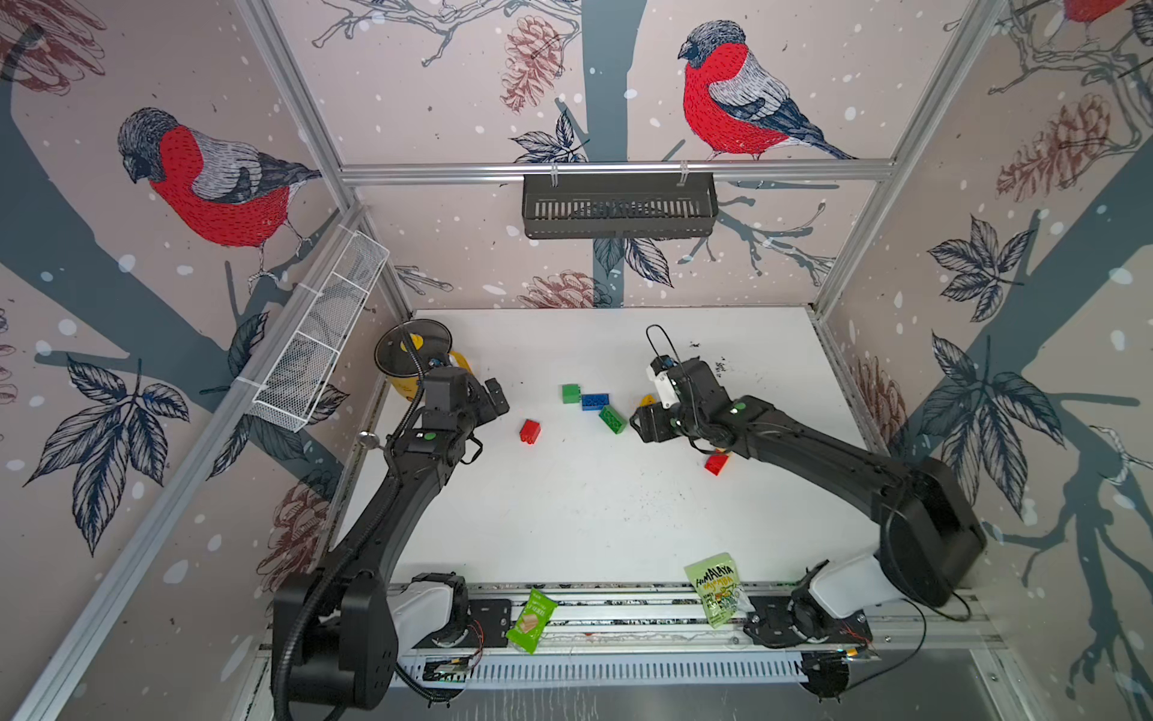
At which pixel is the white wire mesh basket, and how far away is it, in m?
(335, 310), 0.921 m
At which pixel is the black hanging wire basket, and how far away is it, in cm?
(555, 205), 95.7 cm
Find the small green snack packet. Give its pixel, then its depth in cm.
(526, 633), 72.6 cm
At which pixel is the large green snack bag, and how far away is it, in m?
(716, 578), 0.785 m
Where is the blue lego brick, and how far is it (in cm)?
(590, 402), 101.5 cm
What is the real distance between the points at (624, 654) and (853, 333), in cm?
91.3
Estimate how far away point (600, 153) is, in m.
0.952
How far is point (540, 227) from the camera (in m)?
0.935
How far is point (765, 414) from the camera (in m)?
0.607
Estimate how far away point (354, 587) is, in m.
0.407
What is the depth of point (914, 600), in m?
0.461
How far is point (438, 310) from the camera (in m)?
1.270
